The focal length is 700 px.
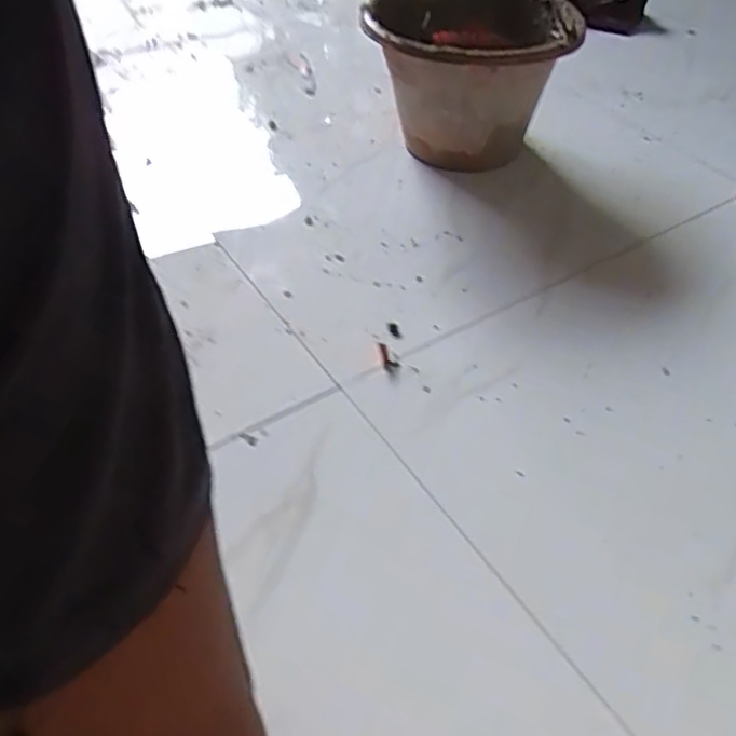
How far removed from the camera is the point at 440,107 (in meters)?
0.840

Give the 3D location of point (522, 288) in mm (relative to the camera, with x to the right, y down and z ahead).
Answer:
(164, -83, 728)

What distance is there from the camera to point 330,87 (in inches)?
43.38

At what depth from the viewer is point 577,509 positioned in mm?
539

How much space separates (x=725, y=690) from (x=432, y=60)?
65.0cm

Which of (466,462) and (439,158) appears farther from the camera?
(439,158)

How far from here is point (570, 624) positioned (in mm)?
474

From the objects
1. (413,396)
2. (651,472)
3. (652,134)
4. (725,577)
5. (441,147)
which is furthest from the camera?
(652,134)

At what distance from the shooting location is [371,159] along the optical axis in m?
0.929

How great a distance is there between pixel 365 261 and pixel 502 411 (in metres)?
0.248

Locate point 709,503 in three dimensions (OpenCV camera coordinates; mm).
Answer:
(268, 106, 532)

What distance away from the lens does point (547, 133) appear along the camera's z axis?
1074 mm

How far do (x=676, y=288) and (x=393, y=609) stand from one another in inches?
18.74

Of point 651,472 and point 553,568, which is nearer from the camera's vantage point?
point 553,568

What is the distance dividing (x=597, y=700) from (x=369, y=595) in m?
0.165

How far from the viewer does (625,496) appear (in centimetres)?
54.4

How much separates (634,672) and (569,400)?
23.7 centimetres

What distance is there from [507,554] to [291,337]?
30.0 cm

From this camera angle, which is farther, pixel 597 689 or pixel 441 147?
pixel 441 147

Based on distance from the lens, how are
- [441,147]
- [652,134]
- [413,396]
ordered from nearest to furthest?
1. [413,396]
2. [441,147]
3. [652,134]

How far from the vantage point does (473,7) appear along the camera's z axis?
925mm

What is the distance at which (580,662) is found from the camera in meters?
0.455

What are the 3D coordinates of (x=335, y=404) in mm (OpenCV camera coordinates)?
(-29, 32, 620)
